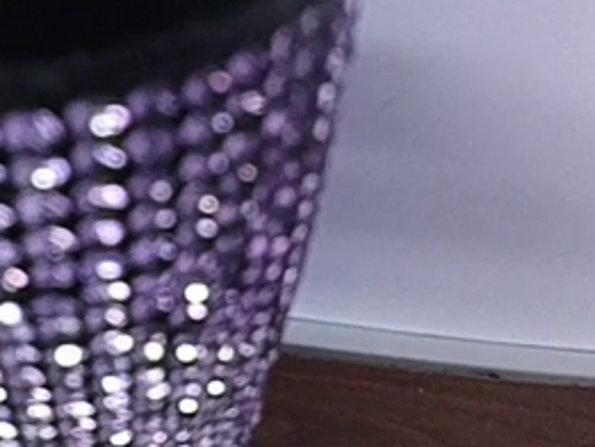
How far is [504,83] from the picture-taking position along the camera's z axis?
0.362 metres

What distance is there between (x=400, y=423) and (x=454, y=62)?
0.755 feet

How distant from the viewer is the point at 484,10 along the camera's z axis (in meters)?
0.331

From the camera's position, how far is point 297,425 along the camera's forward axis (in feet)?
1.522

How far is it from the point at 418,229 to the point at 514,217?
0.183 ft

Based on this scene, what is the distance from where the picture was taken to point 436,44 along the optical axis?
1.141 feet

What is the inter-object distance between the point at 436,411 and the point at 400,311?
0.233 feet

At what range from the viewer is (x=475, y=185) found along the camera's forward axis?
1.366 ft

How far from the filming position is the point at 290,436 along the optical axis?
45.8cm

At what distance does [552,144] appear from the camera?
389 mm

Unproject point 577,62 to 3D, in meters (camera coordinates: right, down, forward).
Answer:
(0.135, -0.072, 0.348)

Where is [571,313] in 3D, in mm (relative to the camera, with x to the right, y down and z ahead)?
(185, 62, 500)

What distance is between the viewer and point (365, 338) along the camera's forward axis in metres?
0.517

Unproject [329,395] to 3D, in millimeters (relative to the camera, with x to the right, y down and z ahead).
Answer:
(22, 107, 479)

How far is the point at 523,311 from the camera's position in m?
0.501

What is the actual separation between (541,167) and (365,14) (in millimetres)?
134
